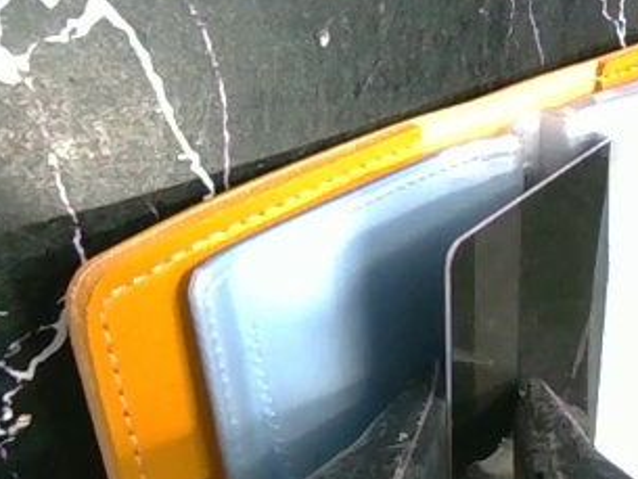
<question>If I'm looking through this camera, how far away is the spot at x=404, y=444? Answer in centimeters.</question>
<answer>About 10.8 centimeters from the camera.</answer>
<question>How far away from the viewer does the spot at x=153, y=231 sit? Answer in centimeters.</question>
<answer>It's 11.3 centimeters away.</answer>
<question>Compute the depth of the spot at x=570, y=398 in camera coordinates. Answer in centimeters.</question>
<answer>Approximately 15.8 centimeters.</answer>
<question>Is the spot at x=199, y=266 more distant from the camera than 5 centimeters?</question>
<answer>yep</answer>
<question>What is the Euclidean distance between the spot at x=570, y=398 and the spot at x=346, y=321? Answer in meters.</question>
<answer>~0.054 meters</answer>
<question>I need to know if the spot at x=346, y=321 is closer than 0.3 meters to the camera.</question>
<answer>yep</answer>
